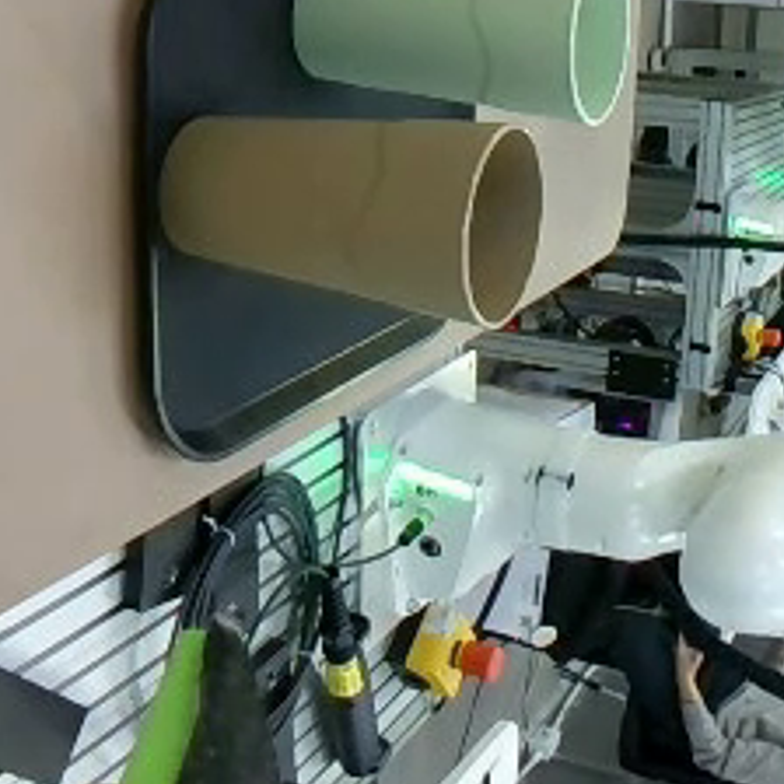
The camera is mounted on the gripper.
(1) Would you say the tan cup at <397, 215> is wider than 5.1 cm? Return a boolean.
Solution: true
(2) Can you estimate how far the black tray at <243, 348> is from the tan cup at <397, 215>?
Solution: Roughly 17.9 cm in a straight line.
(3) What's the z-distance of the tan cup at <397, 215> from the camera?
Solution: Roughly 50.1 cm.
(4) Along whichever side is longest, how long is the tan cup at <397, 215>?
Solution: 17.4 cm end to end.
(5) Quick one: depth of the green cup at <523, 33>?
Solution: Roughly 58.1 cm from the viewpoint.
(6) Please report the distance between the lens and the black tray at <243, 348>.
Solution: Depth: 64.0 cm.
